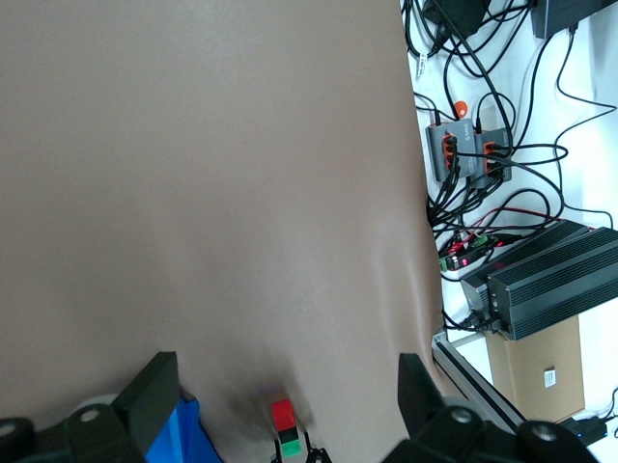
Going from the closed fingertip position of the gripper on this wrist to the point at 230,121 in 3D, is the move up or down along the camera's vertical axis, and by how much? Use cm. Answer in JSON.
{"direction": "up", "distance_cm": 22.3}

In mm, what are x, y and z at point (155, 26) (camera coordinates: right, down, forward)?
(-197, -265, 469)

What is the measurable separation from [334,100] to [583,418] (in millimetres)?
1019

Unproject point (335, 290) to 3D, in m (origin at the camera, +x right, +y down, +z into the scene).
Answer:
(0.042, 0.097, 0.661)

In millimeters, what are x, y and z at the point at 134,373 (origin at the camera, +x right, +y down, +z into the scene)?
(-294, 229, 617)

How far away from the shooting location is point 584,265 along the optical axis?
25.59 inches

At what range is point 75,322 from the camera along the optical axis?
568mm

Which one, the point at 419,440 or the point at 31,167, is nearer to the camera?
the point at 419,440

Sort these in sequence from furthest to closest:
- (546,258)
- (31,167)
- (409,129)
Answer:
(546,258), (409,129), (31,167)

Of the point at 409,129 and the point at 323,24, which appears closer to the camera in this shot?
the point at 323,24

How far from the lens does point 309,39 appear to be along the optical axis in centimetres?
51.3

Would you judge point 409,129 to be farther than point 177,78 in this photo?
Yes

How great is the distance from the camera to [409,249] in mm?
680

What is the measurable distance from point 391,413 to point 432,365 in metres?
0.132

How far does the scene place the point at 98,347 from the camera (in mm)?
588

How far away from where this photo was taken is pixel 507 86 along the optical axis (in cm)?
63.9

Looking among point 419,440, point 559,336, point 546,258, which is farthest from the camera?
point 559,336

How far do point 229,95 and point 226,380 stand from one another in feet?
1.581

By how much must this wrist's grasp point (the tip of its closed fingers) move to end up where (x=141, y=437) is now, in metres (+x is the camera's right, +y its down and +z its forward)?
(-0.044, 0.003, -0.045)

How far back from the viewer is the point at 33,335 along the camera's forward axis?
55.9 centimetres

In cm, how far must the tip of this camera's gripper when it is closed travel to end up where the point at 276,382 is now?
57.8

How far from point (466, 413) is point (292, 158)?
49.1 cm

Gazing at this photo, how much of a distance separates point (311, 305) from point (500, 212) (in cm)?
40.5

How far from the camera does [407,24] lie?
1.862 feet

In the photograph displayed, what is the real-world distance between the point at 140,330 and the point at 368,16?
58.6cm

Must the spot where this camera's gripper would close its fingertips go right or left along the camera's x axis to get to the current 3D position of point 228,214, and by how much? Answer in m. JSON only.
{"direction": "left", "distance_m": 0.116}

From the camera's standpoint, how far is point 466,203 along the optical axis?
0.664m
